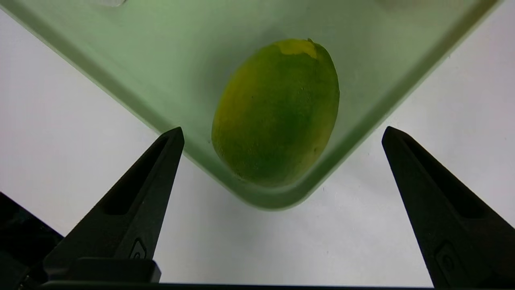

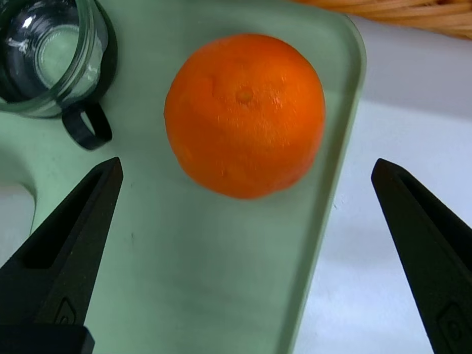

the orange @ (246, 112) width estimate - 6.8 centimetres
